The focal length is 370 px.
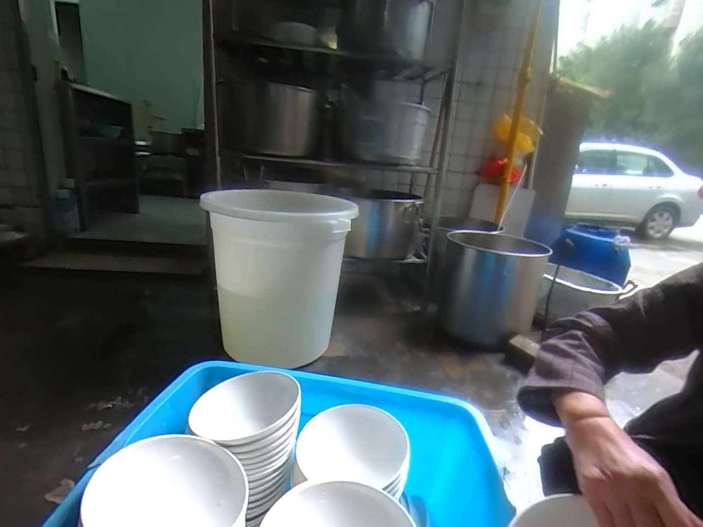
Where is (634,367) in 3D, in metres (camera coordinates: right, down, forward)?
(0.441, 0.162, 0.575)

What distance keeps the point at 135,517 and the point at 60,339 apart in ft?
4.970

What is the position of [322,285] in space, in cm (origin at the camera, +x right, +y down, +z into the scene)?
(-9.4, 7.1, 119.9)

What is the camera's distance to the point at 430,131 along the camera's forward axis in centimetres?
223.8

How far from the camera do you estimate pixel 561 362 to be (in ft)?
1.712

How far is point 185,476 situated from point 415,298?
161.9 centimetres

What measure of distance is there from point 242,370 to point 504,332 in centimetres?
124.4

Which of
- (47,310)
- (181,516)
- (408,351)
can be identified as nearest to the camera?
(181,516)

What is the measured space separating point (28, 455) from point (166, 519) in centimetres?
69.3

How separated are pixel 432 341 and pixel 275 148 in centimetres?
104.2

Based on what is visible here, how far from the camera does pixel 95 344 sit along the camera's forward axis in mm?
1594

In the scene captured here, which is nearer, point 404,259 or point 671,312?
point 671,312

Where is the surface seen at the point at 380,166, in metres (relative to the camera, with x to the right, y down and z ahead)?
(0.132, -0.449, 1.715)

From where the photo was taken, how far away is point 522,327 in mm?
1579

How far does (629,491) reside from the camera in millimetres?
367

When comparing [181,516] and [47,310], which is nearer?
[181,516]

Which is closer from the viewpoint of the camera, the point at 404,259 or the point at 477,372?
the point at 477,372

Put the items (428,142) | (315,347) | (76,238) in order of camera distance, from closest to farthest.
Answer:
(315,347) → (76,238) → (428,142)

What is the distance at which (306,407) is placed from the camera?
2.453 feet

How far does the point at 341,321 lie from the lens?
1.779m

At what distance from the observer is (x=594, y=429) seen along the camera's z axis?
0.418 m

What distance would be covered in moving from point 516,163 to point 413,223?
31.29 inches

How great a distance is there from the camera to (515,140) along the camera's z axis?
2.132 metres
